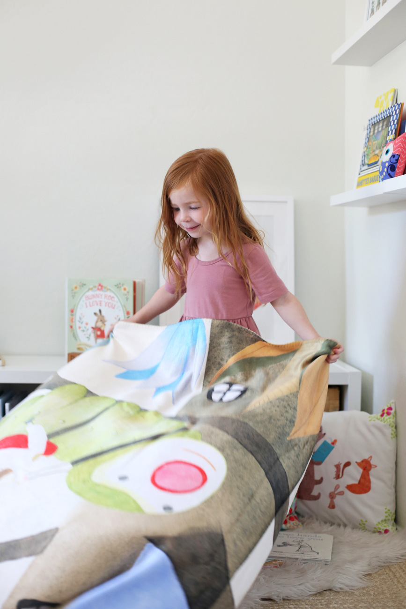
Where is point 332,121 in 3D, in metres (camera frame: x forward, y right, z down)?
(1.87, 0.52, -0.73)

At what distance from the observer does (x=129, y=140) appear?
5.98 ft

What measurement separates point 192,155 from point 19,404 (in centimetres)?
75

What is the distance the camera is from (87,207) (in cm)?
183

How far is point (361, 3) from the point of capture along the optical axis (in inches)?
67.0

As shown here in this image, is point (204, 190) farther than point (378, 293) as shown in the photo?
No

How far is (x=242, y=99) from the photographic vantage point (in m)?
1.84

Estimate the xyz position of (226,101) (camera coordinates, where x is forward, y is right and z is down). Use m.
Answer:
(1.83, 0.09, -0.79)

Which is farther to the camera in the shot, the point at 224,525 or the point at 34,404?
the point at 34,404

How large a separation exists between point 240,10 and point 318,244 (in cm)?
95

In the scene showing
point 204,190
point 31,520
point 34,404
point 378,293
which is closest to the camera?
point 31,520

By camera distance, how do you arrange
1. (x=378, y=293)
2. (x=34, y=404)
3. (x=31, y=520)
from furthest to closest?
(x=378, y=293), (x=34, y=404), (x=31, y=520)

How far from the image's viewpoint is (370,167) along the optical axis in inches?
56.6

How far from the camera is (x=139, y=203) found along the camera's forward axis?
1.84 metres

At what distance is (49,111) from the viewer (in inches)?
70.7

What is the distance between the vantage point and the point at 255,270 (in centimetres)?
128

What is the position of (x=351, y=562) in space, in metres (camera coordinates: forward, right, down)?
(1.24, 0.39, 0.68)

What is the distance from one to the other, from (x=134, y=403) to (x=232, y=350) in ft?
0.82

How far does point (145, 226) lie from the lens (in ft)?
6.05

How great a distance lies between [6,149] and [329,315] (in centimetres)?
143

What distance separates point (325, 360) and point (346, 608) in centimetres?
58

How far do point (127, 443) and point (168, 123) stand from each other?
1370mm

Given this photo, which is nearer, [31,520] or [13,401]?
[31,520]
